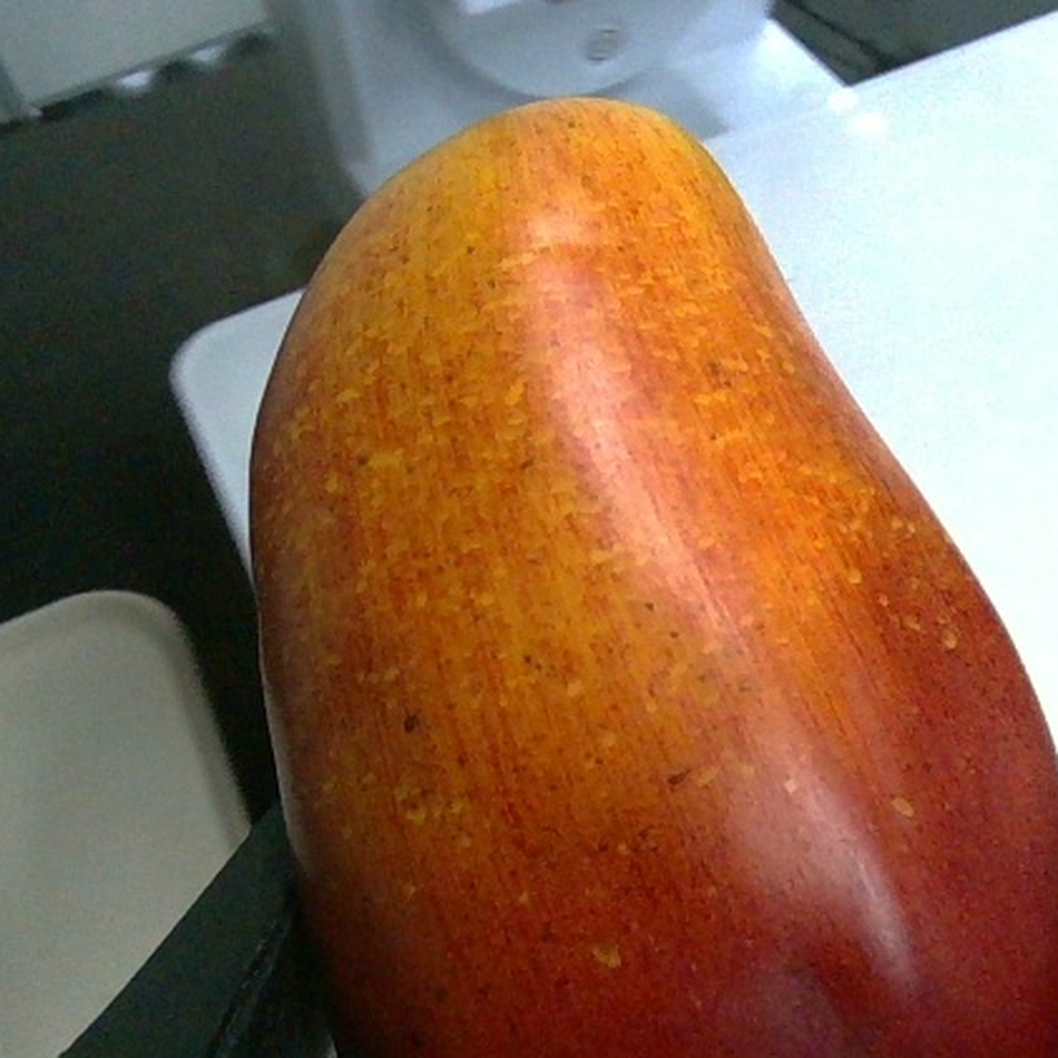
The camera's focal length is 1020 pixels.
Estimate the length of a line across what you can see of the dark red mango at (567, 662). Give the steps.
Physical span ≈ 5.4 cm
Endpoints: (272, 711), (984, 594)
Span in pixels = sqrt((984 - 272)^2 + (711 - 594)^2) = 722 px
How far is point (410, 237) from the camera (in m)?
0.08
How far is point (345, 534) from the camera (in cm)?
7.1
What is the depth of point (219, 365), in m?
0.28
